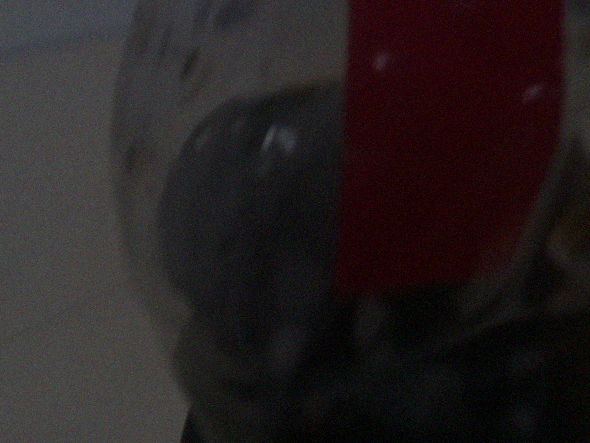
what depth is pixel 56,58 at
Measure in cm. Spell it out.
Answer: fifty-two centimetres
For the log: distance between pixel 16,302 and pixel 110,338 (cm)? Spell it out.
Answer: five centimetres
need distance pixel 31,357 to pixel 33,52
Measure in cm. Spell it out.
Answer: forty-three centimetres
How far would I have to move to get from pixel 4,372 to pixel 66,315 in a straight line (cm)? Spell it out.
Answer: three centimetres
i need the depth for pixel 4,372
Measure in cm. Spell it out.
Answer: twenty centimetres
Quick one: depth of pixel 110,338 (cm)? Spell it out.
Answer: twenty-two centimetres
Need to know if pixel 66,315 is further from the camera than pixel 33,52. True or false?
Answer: false
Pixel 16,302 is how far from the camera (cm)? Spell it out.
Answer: twenty-three centimetres
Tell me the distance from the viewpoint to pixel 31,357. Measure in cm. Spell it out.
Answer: twenty-one centimetres
